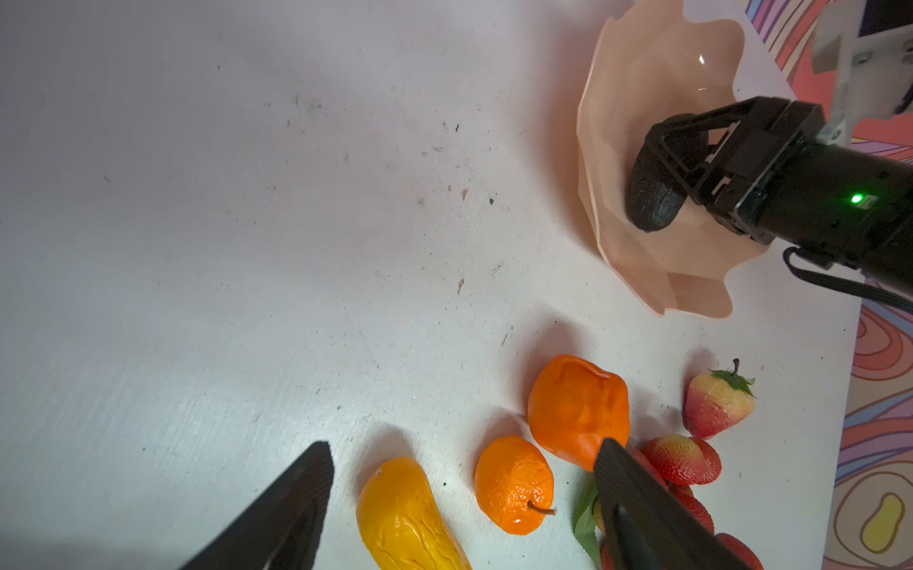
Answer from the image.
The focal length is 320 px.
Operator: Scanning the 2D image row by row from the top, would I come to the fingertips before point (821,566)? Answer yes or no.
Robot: Yes
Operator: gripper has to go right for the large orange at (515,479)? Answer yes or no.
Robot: Yes
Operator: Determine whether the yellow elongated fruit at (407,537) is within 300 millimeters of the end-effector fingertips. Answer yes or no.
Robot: Yes
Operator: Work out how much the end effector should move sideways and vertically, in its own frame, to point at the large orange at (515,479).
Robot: Right 40 millimeters, down 120 millimeters
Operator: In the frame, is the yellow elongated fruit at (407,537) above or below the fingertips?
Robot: Below
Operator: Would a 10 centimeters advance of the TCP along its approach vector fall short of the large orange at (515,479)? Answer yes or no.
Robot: No
